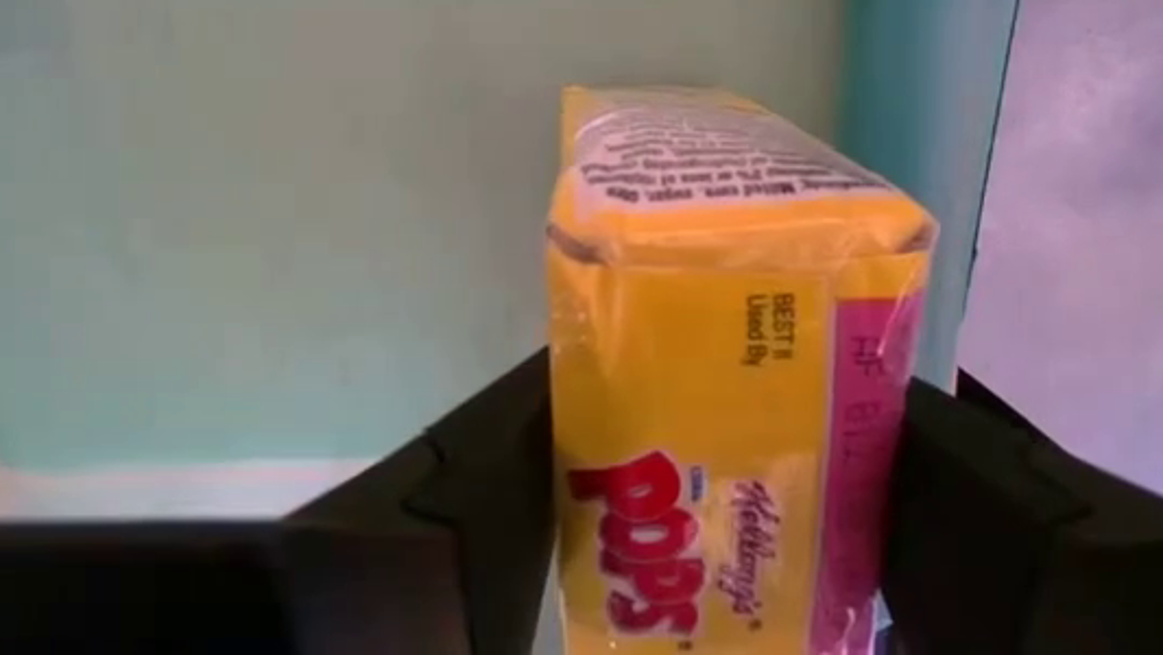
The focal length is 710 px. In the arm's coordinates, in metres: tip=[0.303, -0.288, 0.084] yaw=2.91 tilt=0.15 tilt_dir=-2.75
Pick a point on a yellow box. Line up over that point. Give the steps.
Yellow box: at (708, 372)
Where the gripper would land: (708, 378)
Offset right in the picture ~ -0.008 m
Offset up in the picture ~ 0.017 m
Picture right, in the arm's axes = (cos(yaw), sin(yaw)) = (cos(2.91), sin(2.91)) = (-0.973, 0.230)
Picture up, in the arm's axes = (-sin(yaw), cos(yaw)) = (-0.230, -0.973)
Move = offset right * picture right + offset up * picture up = -0.008 * (-0.973, 0.230) + 0.017 * (-0.230, -0.973) = (0.004, -0.018) m
Goal = tip + move = (0.303, -0.288) + (0.004, -0.018) = (0.307, -0.306) m
Length of the move = sqrt(0.004**2 + (-0.018)**2) = 0.018 m
Lined up already (within 0.02 m)? 0.018 < 0.02, so yes
